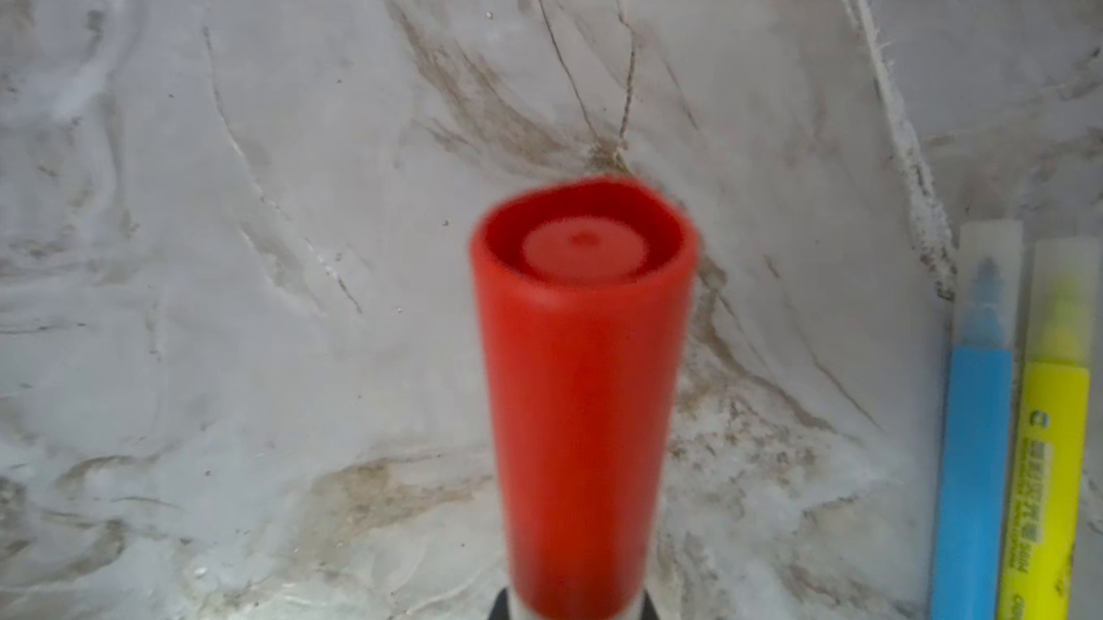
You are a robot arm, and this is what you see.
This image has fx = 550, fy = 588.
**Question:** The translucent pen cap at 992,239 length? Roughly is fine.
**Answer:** 4 centimetres

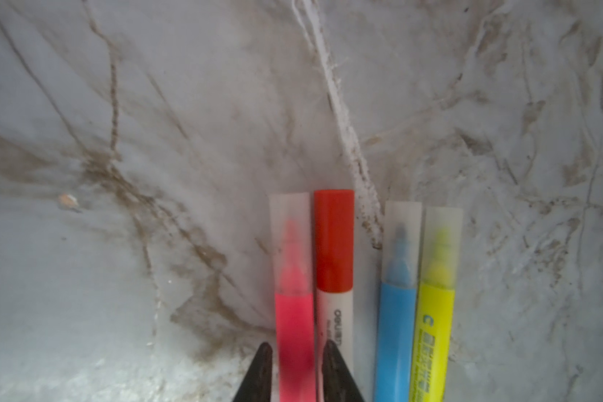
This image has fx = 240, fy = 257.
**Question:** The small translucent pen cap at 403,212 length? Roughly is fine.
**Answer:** 3 centimetres

